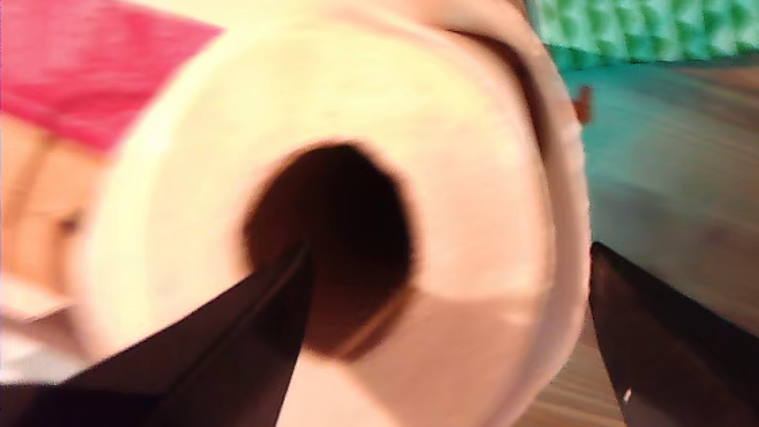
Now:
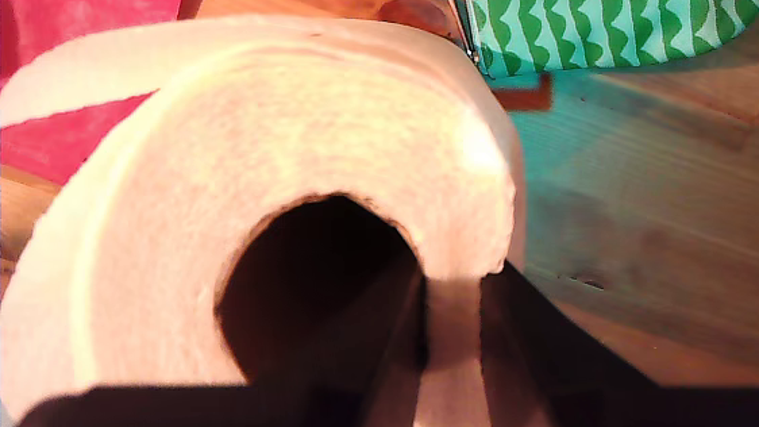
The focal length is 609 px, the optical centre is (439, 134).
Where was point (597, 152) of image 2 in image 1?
[661, 146]
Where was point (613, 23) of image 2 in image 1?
[682, 17]
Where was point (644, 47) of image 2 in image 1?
[714, 41]
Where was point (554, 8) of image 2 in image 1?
[622, 3]
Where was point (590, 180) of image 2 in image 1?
[654, 174]
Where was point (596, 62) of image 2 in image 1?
[663, 56]
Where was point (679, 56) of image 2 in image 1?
[750, 49]
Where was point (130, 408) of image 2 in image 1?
on the gripper
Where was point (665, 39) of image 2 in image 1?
[735, 33]
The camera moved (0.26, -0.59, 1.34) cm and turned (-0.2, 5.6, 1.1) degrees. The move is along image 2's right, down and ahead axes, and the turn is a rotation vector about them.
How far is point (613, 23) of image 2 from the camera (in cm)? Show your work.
Match in image 1: (682, 17)
Lens distortion: small
With the camera's turn undone = (682, 17) rotated by (0.2, -5.6, -1.1) degrees = (613, 15)
Disparity in y = 15 - 23 = -8 px, too small to triangulate
Depth ≈ 29.4 cm
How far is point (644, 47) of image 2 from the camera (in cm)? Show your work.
Match in image 1: (714, 41)
Lens distortion: small
With the camera's turn undone = (714, 41) rotated by (0.2, -5.6, -1.1) degrees = (644, 38)
Disparity in y = 38 - 47 = -9 px, too small to triangulate
Depth ≈ 29.6 cm
